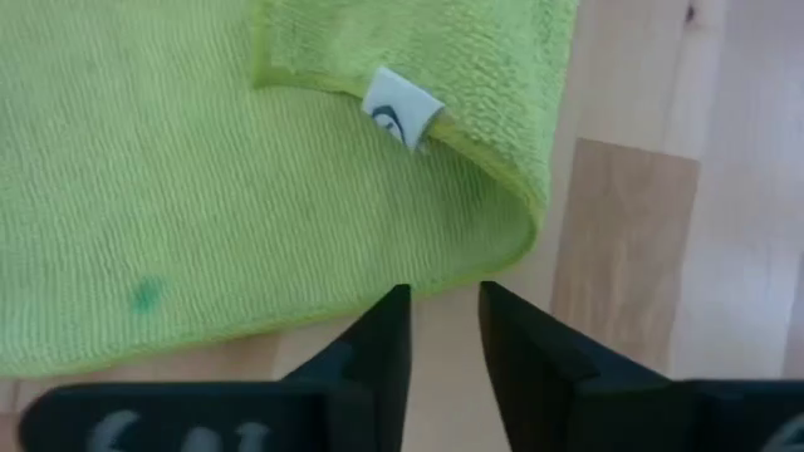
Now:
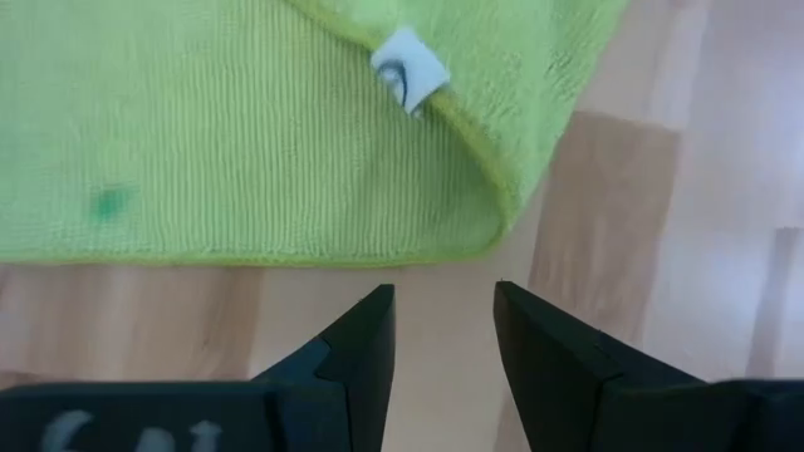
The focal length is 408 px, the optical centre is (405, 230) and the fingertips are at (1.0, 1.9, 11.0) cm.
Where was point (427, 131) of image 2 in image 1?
[436, 162]
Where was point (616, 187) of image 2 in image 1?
[634, 214]
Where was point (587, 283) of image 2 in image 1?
[609, 310]
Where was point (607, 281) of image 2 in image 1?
[630, 309]
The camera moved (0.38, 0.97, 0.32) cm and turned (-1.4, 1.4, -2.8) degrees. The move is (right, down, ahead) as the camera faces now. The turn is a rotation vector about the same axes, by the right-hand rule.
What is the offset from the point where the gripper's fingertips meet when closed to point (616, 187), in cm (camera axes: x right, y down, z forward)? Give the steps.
In image 1: (634, 214)
Lens distortion: small
With the camera's turn undone = (634, 214) rotated by (1.4, -1.4, 2.8) degrees = (622, 215)
Disparity in y = 215 - 187 = 28 px
Pixels from centre = 215 - 230 = -15 px
Depth = (focal length * move down - pixels from centre * move ahead) / disparity = (408 * 0.97 - (-15) * 0.32) / 28 = (395.76 - (-4.8)) / 28 = 400.56 / 28 = 14.3 cm
Right of the camera = (x - centre x) * depth / focal length = (616 - 405) * 14.3 / 408 = 7.4 cm
Down from the camera = (y - centre y) * depth / focal length = (187 - 230) * 14.3 / 408 = -1.5 cm
From the fingertips = (right, down, depth) - fingertips = (7.4, -1.5, 14.3) - (1.0, 1.9, 11.0) = (6.4, -3.4, 3.3) cm
Would closing now pinch that exact spot? no
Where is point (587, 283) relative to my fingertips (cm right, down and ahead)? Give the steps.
In image 1: (609, 310)
Lens distortion: small
With the camera's turn undone = (609, 310) rotated by (1.4, -1.4, 2.8) degrees = (592, 308)
Disparity in y = 308 - 283 = 25 px
Pixels from centre = 308 - 230 = 78 px
Depth = (focal length * move down - pixels from centre * move ahead) / disparity = (408 * 0.97 - 78 * 0.32) / 25 = (395.76 - 24.96) / 25 = 370.8 / 25 = 14.8 cm
Right of the camera = (x - centre x) * depth / focal length = (587 - 405) * 14.8 / 408 = 6.6 cm
Down from the camera = (y - centre y) * depth / focal length = (283 - 230) * 14.8 / 408 = 1.9 cm
From the fingertips = (right, down, depth) - fingertips = (6.6, 1.9, 14.8) - (1.0, 1.9, 11.0) = (5.6, 0.0, 3.8) cm
Would closing now pinch that exact spot? no
